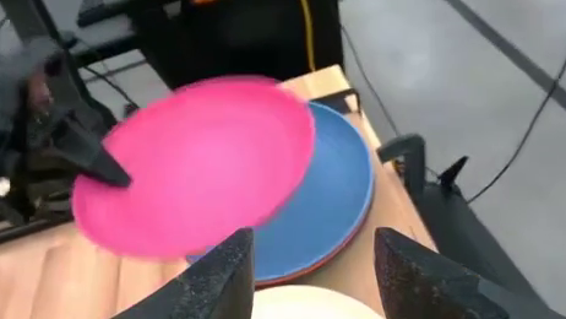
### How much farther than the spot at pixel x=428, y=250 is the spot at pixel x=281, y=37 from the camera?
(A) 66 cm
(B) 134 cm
(B)

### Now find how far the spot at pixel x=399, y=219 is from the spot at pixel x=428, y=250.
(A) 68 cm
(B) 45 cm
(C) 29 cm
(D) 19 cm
(B)

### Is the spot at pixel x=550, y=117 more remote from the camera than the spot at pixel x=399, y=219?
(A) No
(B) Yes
(B)

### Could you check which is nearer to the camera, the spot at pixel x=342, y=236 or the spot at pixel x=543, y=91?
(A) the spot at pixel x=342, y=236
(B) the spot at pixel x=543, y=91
(A)

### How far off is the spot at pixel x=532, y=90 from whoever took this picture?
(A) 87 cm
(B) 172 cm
(B)

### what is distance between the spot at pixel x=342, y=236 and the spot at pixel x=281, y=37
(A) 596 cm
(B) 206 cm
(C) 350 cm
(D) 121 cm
(D)

